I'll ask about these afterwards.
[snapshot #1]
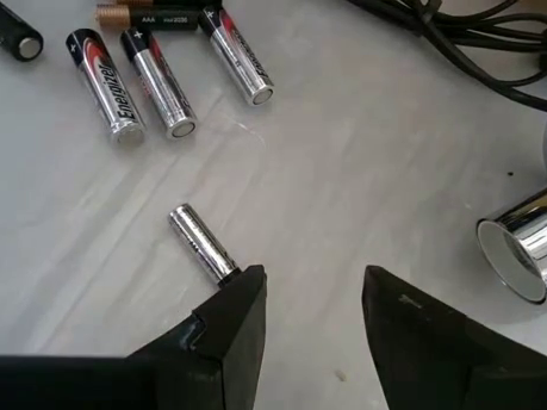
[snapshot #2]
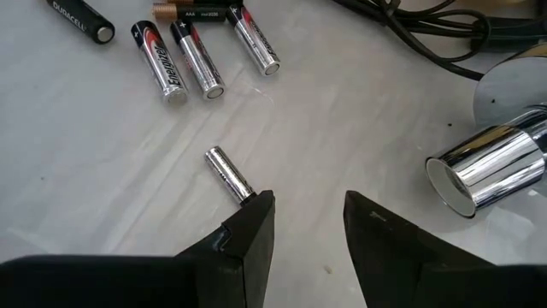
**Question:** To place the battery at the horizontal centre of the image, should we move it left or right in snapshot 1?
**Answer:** right

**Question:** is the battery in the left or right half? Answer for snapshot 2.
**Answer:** left

